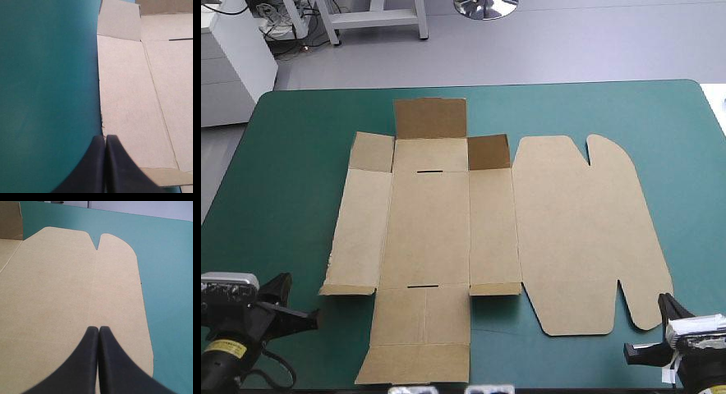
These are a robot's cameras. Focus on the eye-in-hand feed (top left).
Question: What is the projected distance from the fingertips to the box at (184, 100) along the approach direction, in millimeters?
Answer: about 236 mm

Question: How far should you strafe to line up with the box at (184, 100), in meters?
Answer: right: 0.136 m

